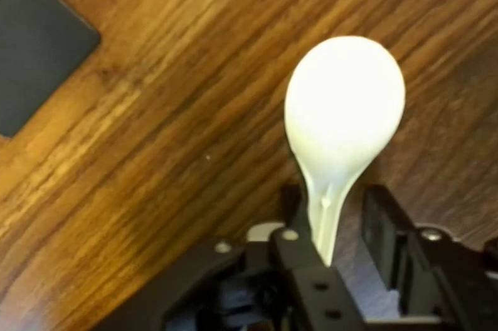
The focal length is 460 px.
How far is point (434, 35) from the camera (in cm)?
14.1
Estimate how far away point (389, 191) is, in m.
0.160
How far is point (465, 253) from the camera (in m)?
0.119
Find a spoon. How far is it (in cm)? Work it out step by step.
Location: (345, 102)
Edge pixels: (284, 121), (371, 163)
Apparent size = sqrt((371 - 284)^2 + (163 - 121)^2) = 97 px
True size ≈ 3.1 cm
Distance from the camera = focal length * true size / apparent size = 460 * 3.1 / 97 = 14.7 cm
